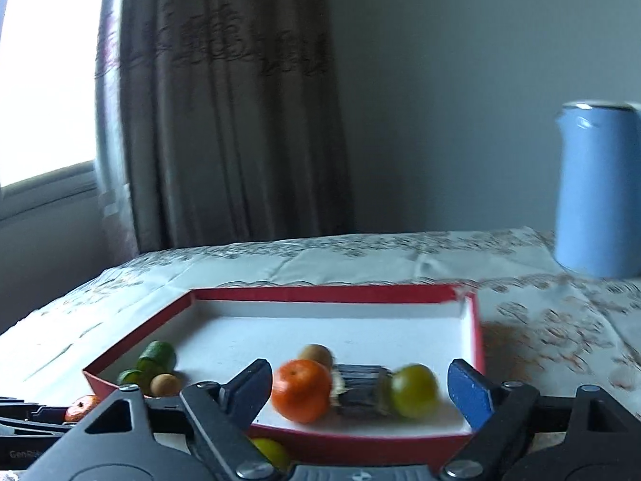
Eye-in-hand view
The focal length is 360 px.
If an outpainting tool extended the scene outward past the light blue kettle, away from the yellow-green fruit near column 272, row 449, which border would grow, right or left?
right
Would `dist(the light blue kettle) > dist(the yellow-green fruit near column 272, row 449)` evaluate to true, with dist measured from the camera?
yes
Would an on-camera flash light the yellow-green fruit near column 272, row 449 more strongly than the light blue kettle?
yes
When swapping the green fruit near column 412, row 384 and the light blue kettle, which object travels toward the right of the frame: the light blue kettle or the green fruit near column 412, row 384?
the green fruit
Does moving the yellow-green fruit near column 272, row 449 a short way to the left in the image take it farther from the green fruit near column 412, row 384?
yes
